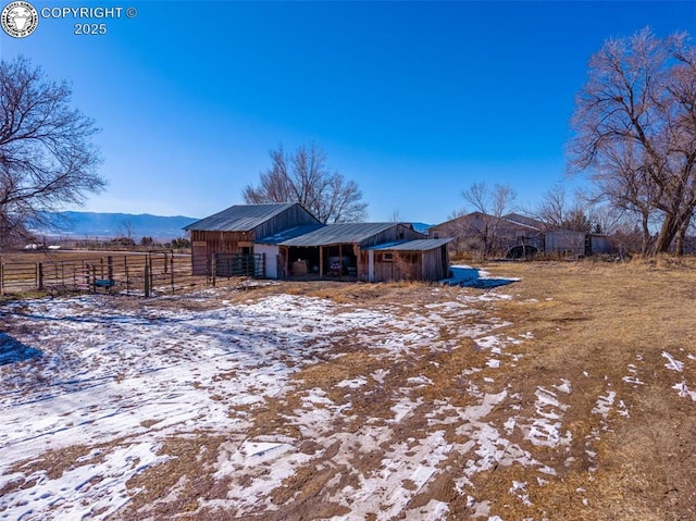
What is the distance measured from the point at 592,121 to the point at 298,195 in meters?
27.8

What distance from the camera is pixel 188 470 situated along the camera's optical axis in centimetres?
383

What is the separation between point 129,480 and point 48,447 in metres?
1.56

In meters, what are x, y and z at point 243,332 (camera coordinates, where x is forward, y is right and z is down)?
(9.47, -2.63, 1.80)

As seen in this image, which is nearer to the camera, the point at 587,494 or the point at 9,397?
the point at 587,494

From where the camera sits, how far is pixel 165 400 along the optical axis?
18.4 feet

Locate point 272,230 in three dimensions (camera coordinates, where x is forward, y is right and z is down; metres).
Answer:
(24.98, -5.00, -2.01)

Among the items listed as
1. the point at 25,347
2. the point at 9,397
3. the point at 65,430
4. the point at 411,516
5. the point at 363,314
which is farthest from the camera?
the point at 363,314

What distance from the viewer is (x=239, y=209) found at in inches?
1113

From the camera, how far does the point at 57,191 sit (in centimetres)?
1416

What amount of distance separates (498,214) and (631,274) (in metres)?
18.3

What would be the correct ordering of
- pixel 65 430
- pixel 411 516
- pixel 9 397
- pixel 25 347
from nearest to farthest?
pixel 411 516 → pixel 65 430 → pixel 9 397 → pixel 25 347

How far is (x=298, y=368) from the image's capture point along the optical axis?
6.92 metres

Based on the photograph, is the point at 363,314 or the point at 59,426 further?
the point at 363,314

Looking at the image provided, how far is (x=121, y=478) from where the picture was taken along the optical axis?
147 inches

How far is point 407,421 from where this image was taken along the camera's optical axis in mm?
4781

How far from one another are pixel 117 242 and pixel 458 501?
69.8m

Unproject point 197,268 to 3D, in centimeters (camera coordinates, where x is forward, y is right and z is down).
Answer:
(2492, -994, 50)

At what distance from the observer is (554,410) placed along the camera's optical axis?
4965 mm

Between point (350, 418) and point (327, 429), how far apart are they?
0.40m

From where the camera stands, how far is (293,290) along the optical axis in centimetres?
1606

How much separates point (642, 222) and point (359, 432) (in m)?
34.8
